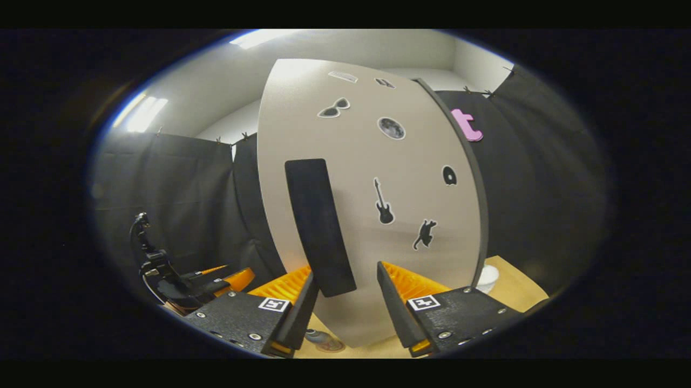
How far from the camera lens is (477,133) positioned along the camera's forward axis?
691mm

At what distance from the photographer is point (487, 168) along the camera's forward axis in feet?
2.21

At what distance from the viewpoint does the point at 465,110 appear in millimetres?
720

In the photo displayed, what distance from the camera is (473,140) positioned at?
0.70 m

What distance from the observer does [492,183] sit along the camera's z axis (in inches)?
26.02

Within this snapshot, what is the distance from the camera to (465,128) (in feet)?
2.37

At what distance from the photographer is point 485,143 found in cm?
67.5
